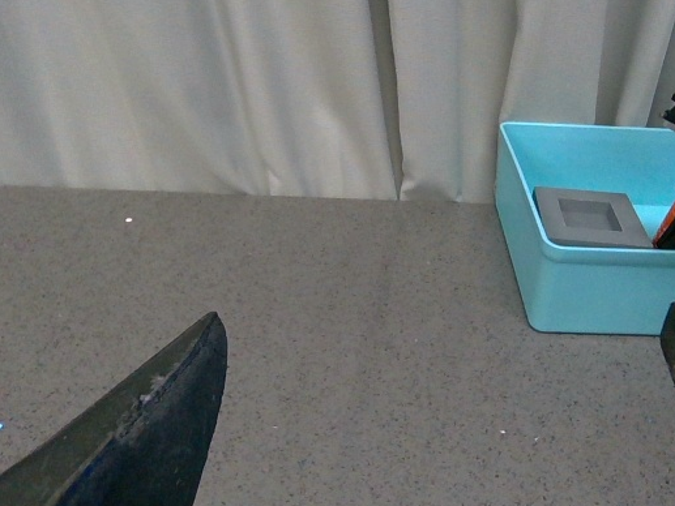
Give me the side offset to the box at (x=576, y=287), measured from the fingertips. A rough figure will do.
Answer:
Close to 15 centimetres to the right.
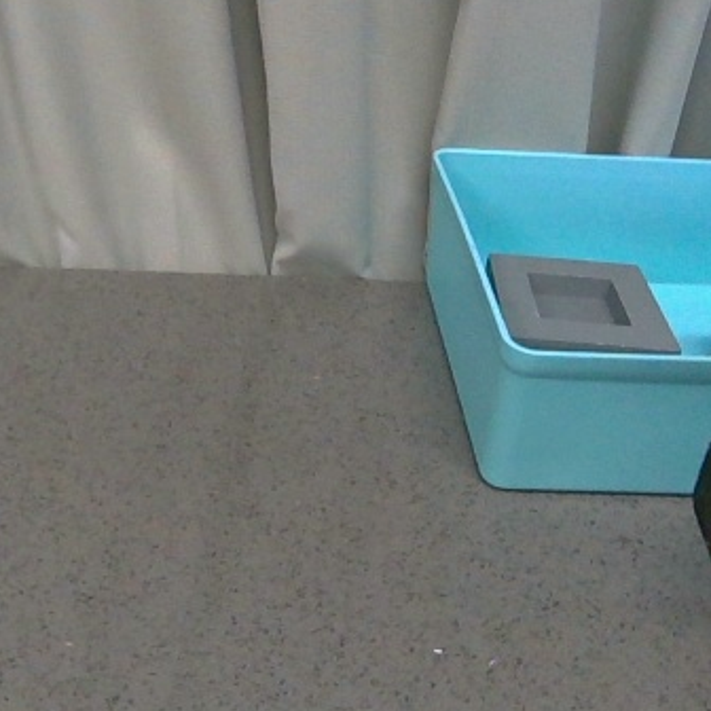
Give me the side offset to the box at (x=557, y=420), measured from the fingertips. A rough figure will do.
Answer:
Close to 15 centimetres to the right.
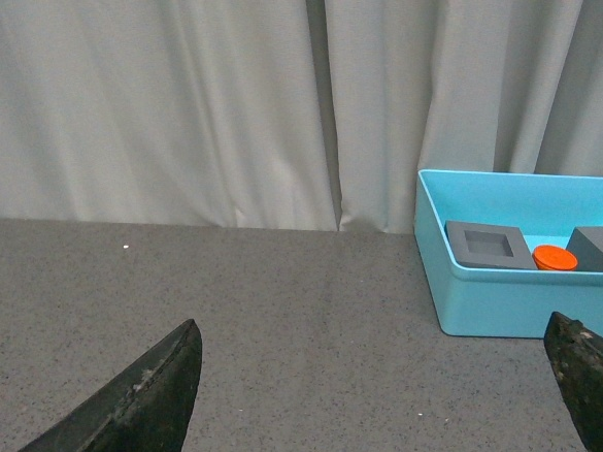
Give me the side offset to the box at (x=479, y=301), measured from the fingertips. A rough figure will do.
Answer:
Close to 15 centimetres to the right.
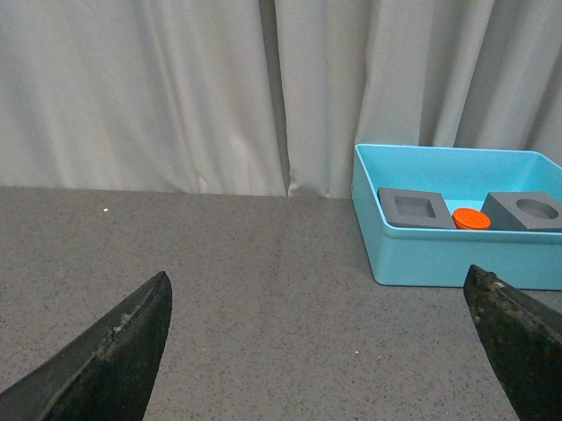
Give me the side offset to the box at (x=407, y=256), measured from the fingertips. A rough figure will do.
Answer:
Close to 15 centimetres to the right.
